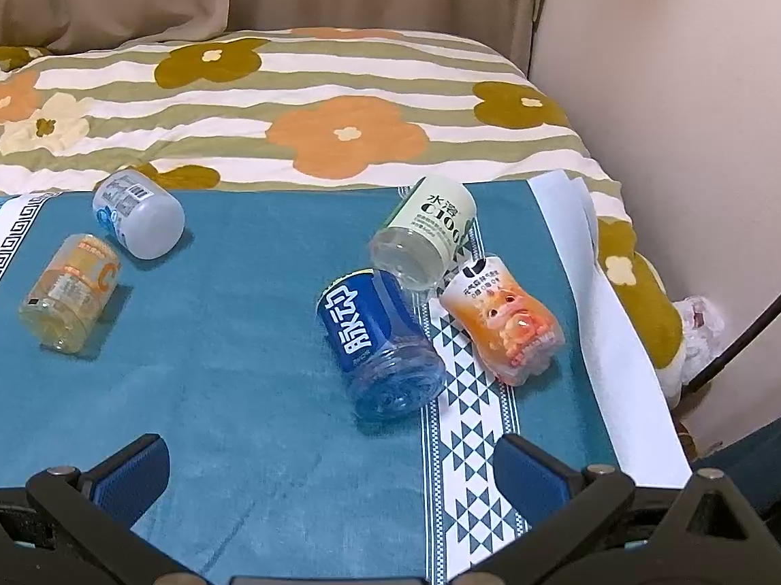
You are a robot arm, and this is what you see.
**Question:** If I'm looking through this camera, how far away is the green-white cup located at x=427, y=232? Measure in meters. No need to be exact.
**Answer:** about 0.37 m

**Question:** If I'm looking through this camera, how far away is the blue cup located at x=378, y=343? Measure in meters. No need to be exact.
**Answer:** about 0.30 m

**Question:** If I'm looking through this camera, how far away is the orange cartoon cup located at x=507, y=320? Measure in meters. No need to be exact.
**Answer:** about 0.32 m

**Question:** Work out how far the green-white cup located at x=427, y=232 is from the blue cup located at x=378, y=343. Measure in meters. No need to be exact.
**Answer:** about 0.11 m

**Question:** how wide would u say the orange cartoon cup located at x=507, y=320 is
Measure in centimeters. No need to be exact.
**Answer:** about 5 cm

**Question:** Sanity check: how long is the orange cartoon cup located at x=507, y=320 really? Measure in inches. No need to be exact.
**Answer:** about 4 in

